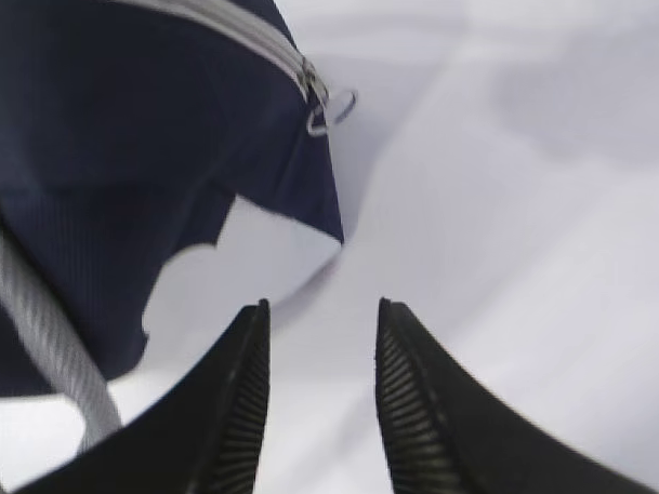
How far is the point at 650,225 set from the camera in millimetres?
281

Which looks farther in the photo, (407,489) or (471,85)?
(471,85)

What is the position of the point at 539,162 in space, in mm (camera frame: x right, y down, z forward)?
(117, -47, 298)

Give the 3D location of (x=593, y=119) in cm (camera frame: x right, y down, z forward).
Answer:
(14.6, -7.1, 29.5)

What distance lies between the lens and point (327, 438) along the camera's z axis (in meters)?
0.294

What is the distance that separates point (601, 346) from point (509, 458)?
242mm

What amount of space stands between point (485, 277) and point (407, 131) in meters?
0.097

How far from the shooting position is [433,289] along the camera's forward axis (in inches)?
11.68

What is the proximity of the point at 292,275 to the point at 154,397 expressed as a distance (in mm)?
108

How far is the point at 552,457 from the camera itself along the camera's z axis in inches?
2.59

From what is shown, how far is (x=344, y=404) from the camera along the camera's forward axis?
295mm

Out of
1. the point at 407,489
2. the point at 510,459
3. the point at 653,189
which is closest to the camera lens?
the point at 510,459

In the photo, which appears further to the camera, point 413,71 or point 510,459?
point 413,71

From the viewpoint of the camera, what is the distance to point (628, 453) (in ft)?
0.875

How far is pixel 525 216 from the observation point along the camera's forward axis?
11.58 inches

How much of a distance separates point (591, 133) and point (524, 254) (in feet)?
0.254

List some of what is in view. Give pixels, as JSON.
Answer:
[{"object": "bag", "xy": [118, 151]}]

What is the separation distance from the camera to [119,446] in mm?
69
